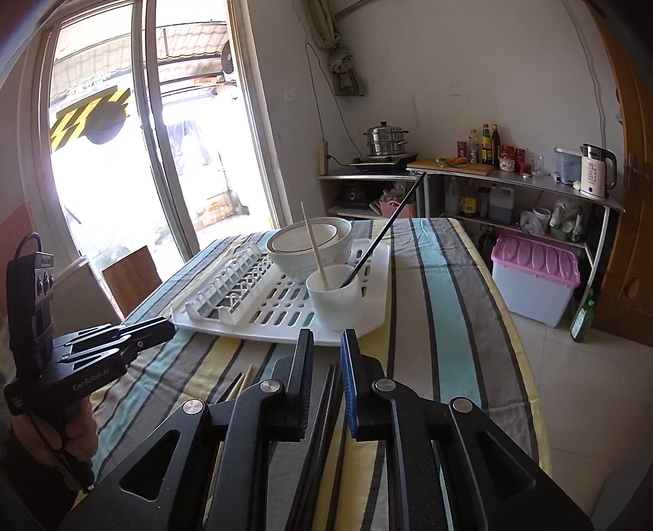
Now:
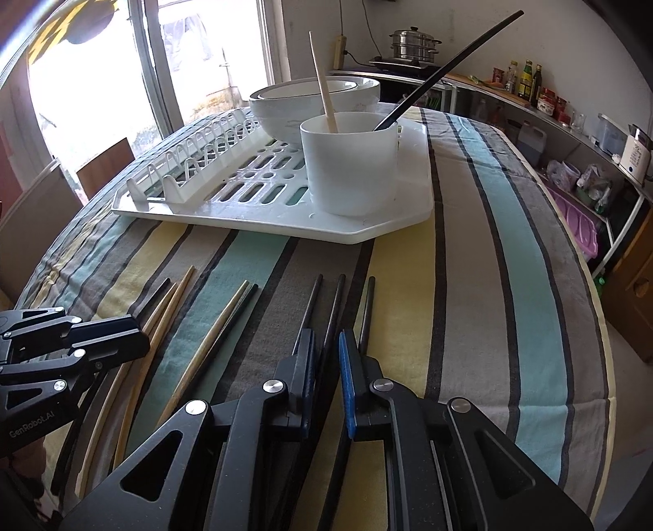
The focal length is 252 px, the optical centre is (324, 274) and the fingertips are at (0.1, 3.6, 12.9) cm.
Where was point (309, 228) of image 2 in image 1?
[318, 340]
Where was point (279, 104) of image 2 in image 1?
[288, 257]
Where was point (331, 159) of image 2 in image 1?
[325, 303]
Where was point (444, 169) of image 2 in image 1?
[401, 281]
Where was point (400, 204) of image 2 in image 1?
[367, 319]
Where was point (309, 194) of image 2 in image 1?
[315, 318]
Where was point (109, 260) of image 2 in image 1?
[183, 360]
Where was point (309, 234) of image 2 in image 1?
[319, 343]
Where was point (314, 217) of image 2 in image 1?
[320, 333]
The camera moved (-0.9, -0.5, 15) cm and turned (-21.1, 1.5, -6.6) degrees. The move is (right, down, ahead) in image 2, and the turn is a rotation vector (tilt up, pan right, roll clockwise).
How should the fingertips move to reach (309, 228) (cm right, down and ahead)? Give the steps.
In image 1: (318, 340)
Lens distortion: too large to triangulate
Depth by eye ~ 15.8 cm
Right of the camera = (x - centre x) * depth / focal length = (309 - 324) * 15.8 / 252 = -0.9 cm
Down from the camera = (y - centre y) * depth / focal length = (228 - 274) * 15.8 / 252 = -2.9 cm
Offset = (right, down, depth) - fingertips = (-0.9, -2.9, 15.8) - (0.1, 3.6, 12.9) = (-1.0, -6.5, 2.9) cm
Between the fingers? no
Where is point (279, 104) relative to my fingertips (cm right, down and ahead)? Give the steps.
In image 1: (288, 257)
Lens distortion: too large to triangulate
Depth by eye ~ 20.0 cm
Right of the camera ~ -4.3 cm
Down from the camera ~ -16.4 cm
Offset = (right, down, depth) - fingertips = (-4.3, -16.4, 20.0) - (0.1, 3.6, 12.9) = (-4.4, -20.0, 7.1) cm
Between the fingers? no
